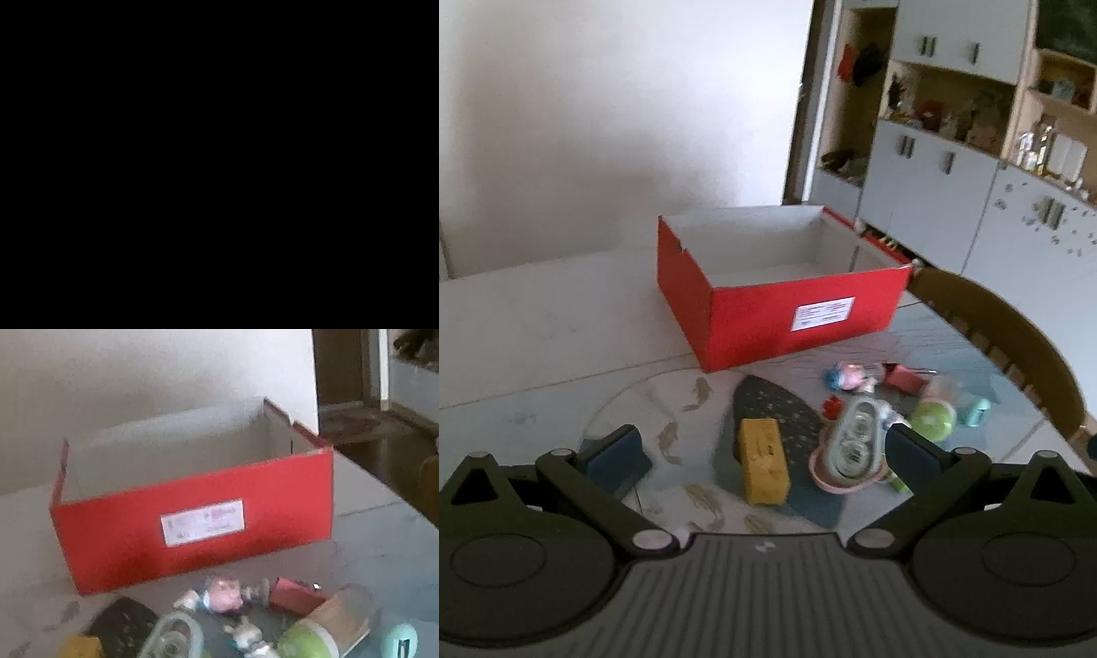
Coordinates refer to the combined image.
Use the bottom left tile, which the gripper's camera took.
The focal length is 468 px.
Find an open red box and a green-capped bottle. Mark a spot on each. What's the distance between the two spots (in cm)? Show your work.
Open red box: pixel (193, 525), depth ~ 45.8 cm
Green-capped bottle: pixel (319, 638), depth ~ 32.9 cm
Offset in the image plane ~ 13.1 cm
Depth offset = 45.8 - 32.9 = 12.9 cm
Total distance = sqrt(offset in the image plane**2 + depth offset**2) = sqrt(13.1**2 + 12.9**2) = 18.4 cm
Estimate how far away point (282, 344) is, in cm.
133.6
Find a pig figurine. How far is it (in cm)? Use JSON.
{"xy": [221, 594], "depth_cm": 41.4}
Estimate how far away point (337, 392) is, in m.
3.084
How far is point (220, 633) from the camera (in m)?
0.412
